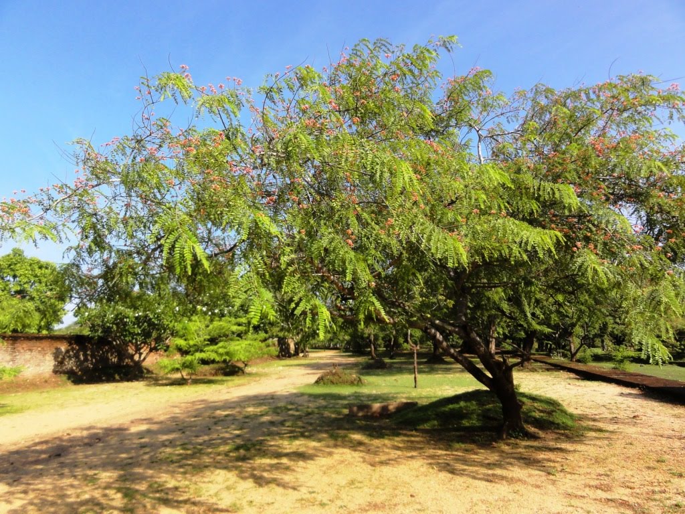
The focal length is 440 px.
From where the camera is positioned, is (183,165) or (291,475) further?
(291,475)

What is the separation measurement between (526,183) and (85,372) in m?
23.2

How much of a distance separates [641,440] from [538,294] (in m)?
3.69

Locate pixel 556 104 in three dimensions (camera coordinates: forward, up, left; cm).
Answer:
(835, 292, -409)

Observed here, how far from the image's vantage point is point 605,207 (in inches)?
260

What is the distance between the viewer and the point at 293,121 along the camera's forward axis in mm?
5504

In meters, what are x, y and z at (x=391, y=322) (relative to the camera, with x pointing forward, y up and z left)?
(7.09, -1.06, -0.80)

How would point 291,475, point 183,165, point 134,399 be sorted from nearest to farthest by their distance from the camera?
1. point 183,165
2. point 291,475
3. point 134,399

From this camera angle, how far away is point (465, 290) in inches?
353

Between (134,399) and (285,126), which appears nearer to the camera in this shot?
(285,126)

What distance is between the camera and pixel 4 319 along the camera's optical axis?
5172 millimetres

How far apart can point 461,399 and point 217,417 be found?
700cm

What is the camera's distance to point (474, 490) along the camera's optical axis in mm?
5973

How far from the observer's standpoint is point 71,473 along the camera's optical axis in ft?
24.8

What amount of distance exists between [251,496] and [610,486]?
16.2 feet

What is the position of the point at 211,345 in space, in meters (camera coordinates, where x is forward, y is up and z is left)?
(22.41, -4.54, 6.69)

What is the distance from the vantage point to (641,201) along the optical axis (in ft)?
23.2

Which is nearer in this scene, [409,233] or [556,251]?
[409,233]

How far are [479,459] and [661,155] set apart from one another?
230 inches

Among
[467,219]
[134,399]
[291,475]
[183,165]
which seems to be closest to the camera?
[183,165]

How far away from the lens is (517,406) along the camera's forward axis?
364 inches

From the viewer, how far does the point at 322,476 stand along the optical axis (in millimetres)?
7039

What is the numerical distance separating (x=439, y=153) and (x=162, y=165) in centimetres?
365
